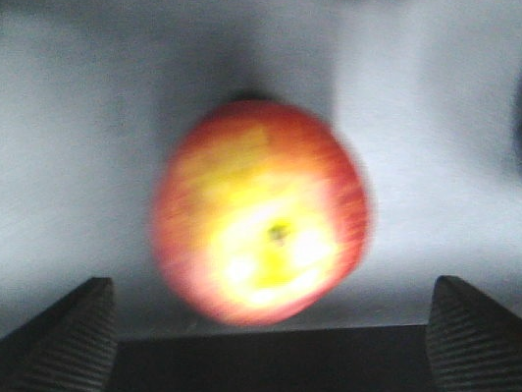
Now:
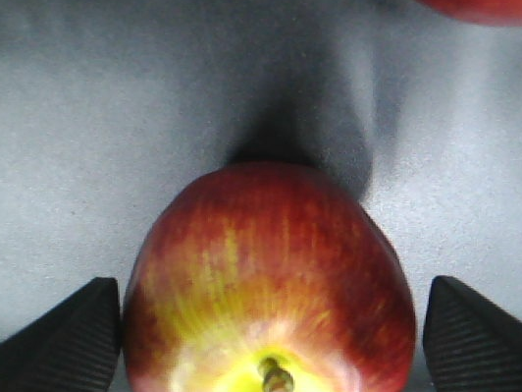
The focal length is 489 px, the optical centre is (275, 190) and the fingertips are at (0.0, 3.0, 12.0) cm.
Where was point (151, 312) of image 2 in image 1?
[191, 186]
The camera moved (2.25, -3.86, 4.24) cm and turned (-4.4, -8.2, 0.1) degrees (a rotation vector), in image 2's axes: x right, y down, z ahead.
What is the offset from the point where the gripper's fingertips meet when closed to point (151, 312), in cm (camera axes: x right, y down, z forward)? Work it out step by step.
Same point in image 1: (191, 186)
Lens distortion: small
With the camera's turn undone = (191, 186) rotated by (4.4, 8.2, -0.1) degrees = (262, 149)
Disparity in y = 149 - 312 = -163 px
Pixels from centre = 149 - 190 = -41 px
Depth = (focal length * move down - pixels from centre * move ahead) / disparity = (489 * (-3.86) - (-41) * 4.24) / (-163) = (-1887.54 - (-173.84)) / (-163) = -1713.7 / (-163) = 10.5 cm
Right of the camera = (x - centre x) * depth / focal length = (151 - 275) * 10.5 / 489 = -2.7 cm
Down from the camera = (y - centre y) * depth / focal length = (312 - 190) * 10.5 / 489 = 2.6 cm
From the fingertips = (right, down, depth) - fingertips = (-2.7, 2.6, 10.5) - (0.0, 3.0, 12.0) = (-2.7, -0.4, -1.5) cm
Would closing now pinch that exact spot? maybe
